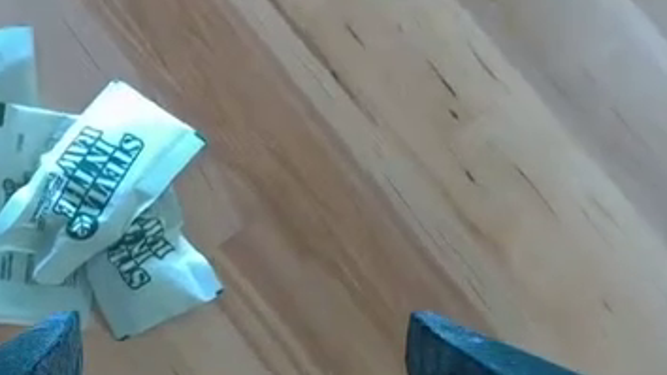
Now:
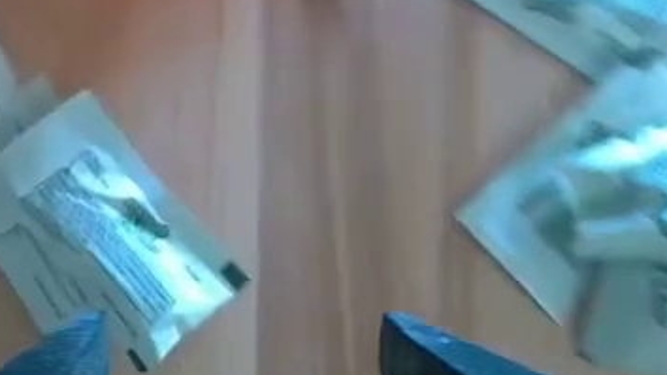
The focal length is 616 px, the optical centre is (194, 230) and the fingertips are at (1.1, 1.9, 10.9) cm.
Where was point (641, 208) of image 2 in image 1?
[57, 232]
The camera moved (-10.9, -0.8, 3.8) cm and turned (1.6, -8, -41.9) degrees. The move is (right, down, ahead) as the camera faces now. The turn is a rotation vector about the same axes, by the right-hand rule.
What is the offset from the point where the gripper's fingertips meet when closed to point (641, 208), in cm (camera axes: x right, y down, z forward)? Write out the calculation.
Same point in image 1: (57, 232)
Lens distortion: small
Corrected for the turn = (57, 232) rotated by (-1.6, 8, 41.9) degrees = (165, 187)
Parallax in x = 165 − 641 = -476 px
Pixels from centre = 165 − 194 = -29 px
Depth = (focal length × move right − pixels from centre × move ahead) ÷ parallax = (616 × (-10.9) − (-29) × 3.8) ÷ (-476) = (-6714.4 − (-110.2)) ÷ (-476) = -6604.2 ÷ (-476) = 13.9 cm
Right of the camera = (x − centre x) × depth ÷ focal length = (641 − 194) × 13.9 ÷ 616 = 10.1 cm
Down from the camera = (y − centre y) × depth ÷ focal length = (208 − 230) × 13.9 ÷ 616 = -0.5 cm
From the fingertips = (right, down, depth) − fingertips = (10.1, -0.5, 13.9) − (1.1, 1.9, 10.9) = (9.0, -2.4, 3.0) cm
Is that point where the fingertips would close? no
